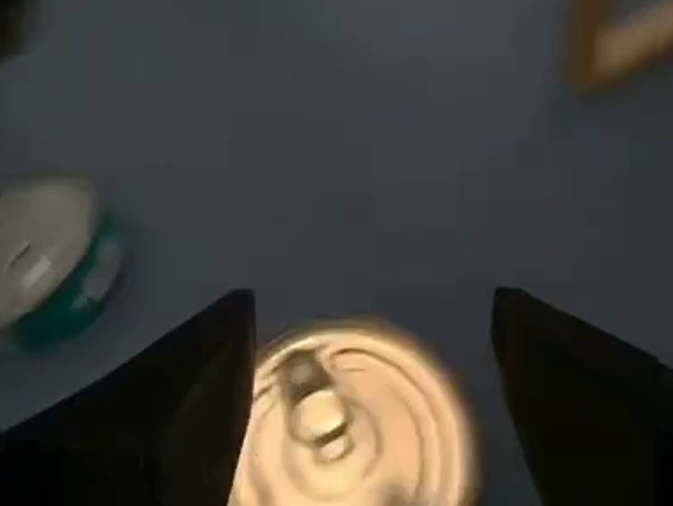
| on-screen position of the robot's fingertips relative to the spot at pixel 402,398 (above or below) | above |
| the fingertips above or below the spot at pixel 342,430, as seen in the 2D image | above |
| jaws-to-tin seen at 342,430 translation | left by 0 cm; down by 7 cm; forward by 5 cm |
